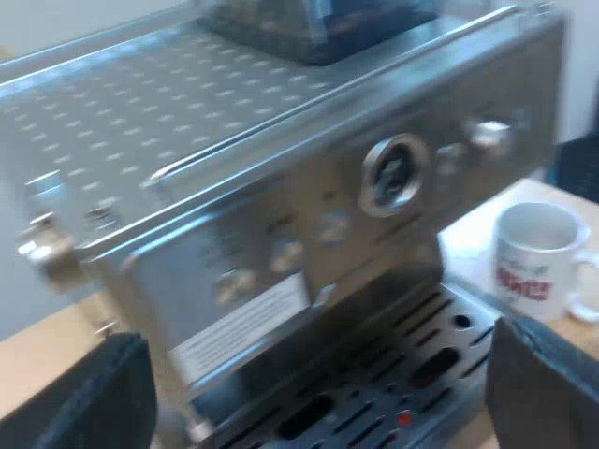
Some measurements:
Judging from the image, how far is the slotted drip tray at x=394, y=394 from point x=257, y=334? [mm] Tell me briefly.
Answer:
approx 219 millimetres
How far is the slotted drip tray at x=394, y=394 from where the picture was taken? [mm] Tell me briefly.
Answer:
It's about 455 millimetres away.
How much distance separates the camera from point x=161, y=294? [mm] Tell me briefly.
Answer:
228 millimetres.
